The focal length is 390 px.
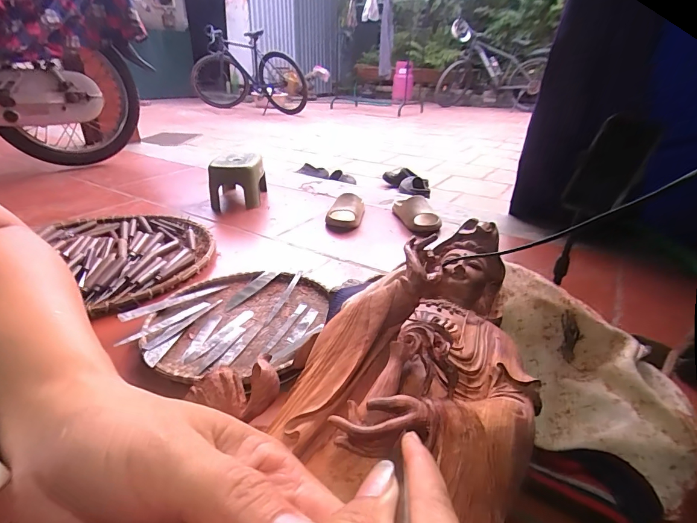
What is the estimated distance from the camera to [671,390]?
1.237 feet

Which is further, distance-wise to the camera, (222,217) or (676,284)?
(222,217)

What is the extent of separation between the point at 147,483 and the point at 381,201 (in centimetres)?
128.6

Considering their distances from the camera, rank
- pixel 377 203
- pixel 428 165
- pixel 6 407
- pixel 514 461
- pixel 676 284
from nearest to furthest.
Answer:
pixel 6 407
pixel 514 461
pixel 676 284
pixel 377 203
pixel 428 165

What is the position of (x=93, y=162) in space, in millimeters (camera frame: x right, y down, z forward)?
(-1076, -416, 1640)

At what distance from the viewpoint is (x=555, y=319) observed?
404 mm

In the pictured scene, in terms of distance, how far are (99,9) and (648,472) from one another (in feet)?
6.282

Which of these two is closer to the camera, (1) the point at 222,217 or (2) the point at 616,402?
(2) the point at 616,402

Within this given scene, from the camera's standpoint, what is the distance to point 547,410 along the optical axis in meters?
0.363

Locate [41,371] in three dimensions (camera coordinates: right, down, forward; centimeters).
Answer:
(-13.2, 4.7, 16.7)

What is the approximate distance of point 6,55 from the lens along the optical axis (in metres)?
1.178

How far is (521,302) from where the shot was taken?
1.338 ft

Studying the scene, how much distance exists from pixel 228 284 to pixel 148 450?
732 millimetres

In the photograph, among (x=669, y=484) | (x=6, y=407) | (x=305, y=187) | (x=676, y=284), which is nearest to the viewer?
(x=6, y=407)

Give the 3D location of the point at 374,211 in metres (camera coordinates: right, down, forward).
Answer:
(0.085, -0.161, 1.258)

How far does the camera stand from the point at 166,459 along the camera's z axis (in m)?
0.112

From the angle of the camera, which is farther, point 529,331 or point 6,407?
point 529,331

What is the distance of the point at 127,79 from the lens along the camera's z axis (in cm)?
158.1

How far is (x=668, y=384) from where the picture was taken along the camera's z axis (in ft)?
1.262

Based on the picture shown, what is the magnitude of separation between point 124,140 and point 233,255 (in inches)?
41.14

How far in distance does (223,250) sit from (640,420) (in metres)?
0.913

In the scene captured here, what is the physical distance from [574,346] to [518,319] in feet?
0.231

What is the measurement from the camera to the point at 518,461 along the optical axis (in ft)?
0.686
